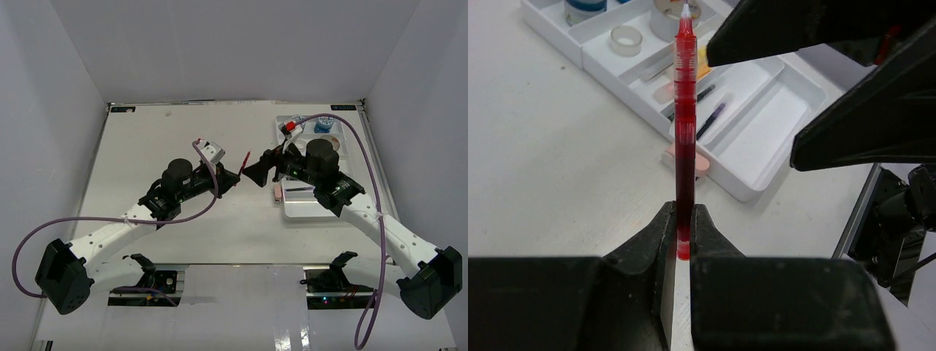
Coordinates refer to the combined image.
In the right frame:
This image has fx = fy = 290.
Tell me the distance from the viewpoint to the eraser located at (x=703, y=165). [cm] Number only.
37.1
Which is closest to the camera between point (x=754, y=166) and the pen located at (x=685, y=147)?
pen located at (x=685, y=147)
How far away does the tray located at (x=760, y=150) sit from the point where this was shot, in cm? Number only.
45.9
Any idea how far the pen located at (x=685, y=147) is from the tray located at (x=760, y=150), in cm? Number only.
35.0
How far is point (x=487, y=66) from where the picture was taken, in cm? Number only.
39.1
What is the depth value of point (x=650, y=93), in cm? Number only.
44.3
